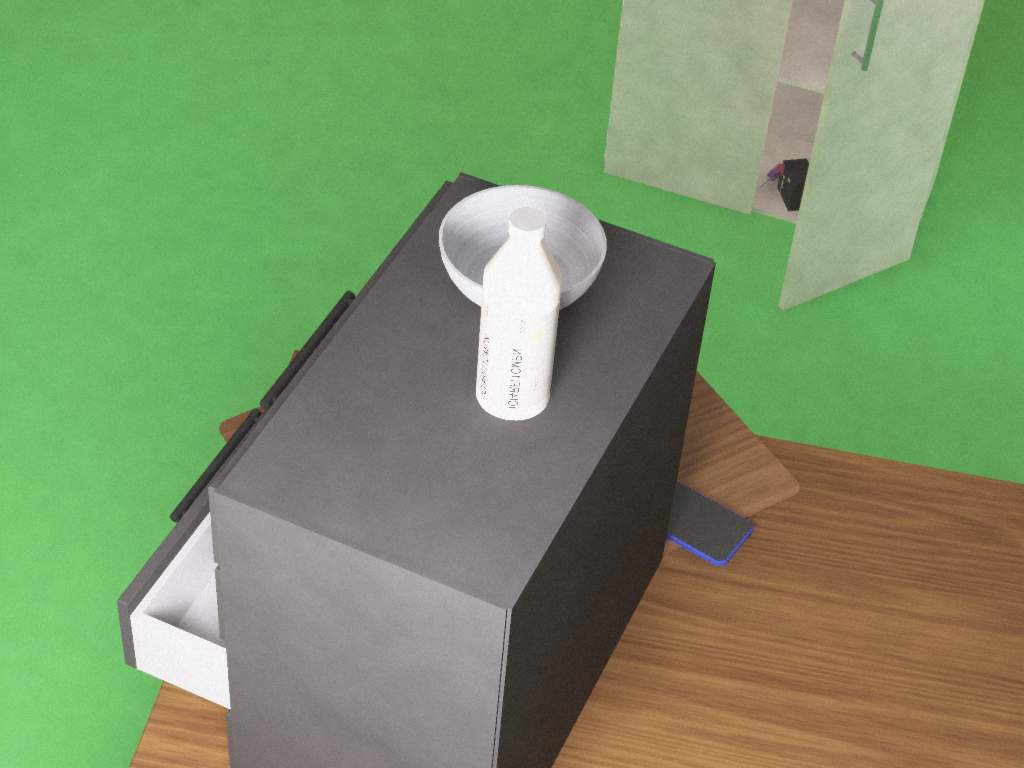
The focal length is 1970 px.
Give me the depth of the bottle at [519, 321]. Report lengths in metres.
1.63 meters
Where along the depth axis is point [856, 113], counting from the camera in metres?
3.16 meters
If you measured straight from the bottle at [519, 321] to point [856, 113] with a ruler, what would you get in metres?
1.67 meters
